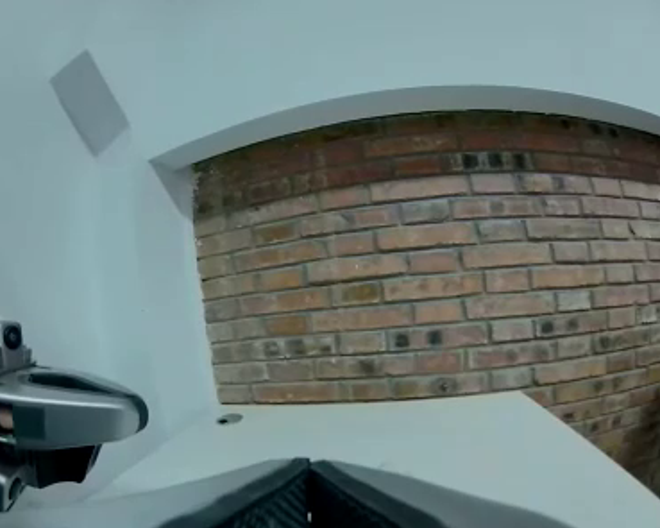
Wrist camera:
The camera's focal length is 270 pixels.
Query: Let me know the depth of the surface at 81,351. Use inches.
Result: 17.2
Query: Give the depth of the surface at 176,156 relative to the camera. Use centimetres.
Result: 63.4
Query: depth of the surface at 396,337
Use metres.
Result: 0.626
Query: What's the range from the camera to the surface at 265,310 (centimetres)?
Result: 67.8
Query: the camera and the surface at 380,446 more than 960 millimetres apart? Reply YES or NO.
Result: NO
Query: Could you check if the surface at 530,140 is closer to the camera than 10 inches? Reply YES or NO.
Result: NO
